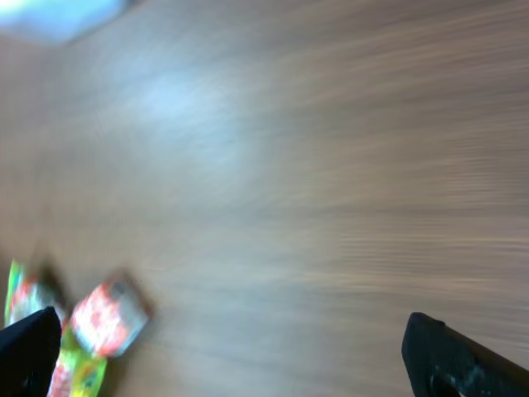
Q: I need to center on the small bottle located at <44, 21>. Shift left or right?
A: left
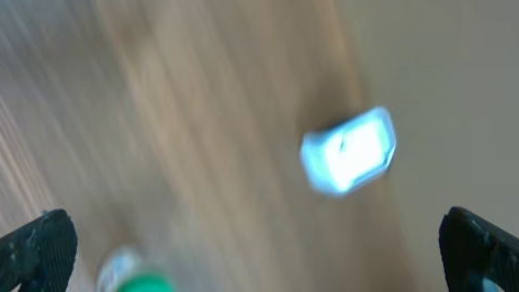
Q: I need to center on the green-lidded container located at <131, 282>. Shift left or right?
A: left
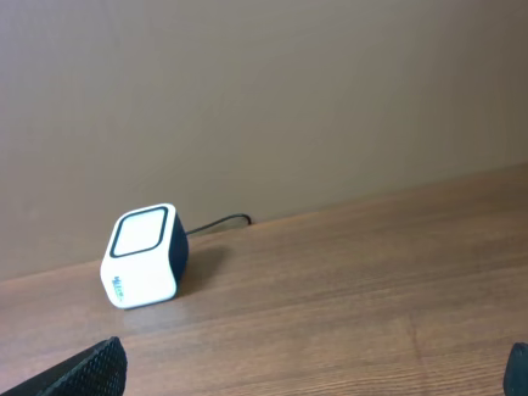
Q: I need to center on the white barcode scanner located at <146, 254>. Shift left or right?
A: left
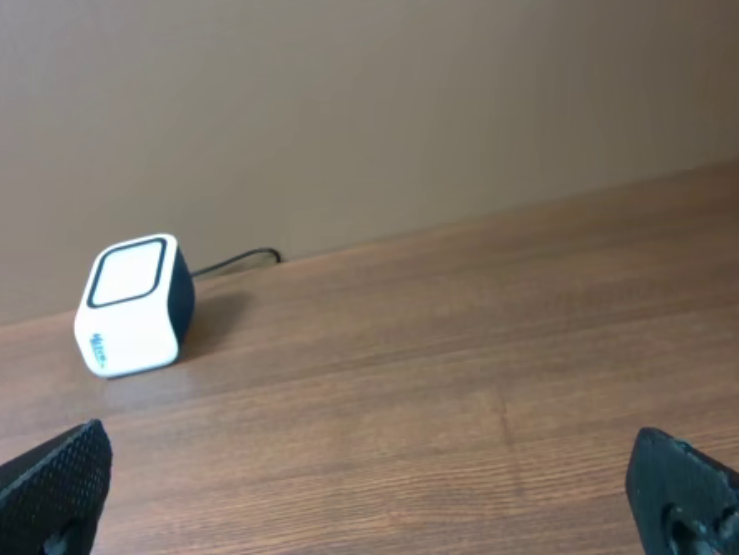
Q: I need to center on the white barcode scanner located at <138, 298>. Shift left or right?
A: left
